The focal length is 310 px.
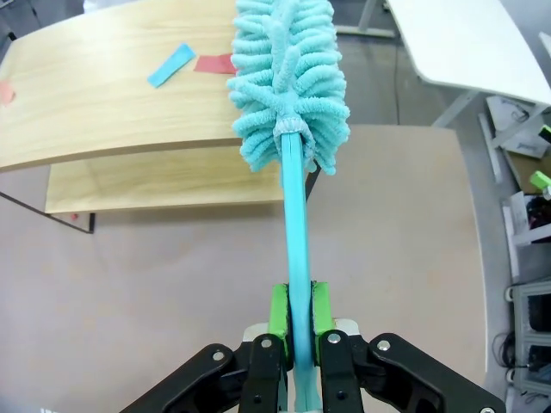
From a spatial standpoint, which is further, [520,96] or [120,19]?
[520,96]

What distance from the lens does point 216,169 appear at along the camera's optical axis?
41.5 cm

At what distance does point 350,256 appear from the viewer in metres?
0.56

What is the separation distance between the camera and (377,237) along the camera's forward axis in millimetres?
573

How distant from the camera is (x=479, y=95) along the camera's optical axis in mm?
1747

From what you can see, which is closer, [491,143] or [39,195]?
[39,195]

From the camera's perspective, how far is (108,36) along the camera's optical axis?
256 millimetres

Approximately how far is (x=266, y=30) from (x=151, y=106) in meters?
0.13

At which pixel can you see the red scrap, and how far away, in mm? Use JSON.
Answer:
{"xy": [215, 63], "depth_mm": 248}

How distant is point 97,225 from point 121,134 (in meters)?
0.40

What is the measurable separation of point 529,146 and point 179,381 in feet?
7.67

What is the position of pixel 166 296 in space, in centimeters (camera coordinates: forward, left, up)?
(52.4, 20.4, -15.1)

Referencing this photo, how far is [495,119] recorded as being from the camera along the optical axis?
1.59 m

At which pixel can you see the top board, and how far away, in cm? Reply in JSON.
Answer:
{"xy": [102, 102], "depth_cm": 23.6}

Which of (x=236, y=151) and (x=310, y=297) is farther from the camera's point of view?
(x=236, y=151)

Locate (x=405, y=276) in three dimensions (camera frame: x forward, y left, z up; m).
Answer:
(0.558, -0.240, -0.123)

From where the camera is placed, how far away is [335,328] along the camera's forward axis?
0.11 meters

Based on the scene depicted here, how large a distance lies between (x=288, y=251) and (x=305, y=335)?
37 mm

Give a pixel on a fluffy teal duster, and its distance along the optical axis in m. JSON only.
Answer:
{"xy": [288, 77], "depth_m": 0.136}

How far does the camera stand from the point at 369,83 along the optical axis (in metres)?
1.65
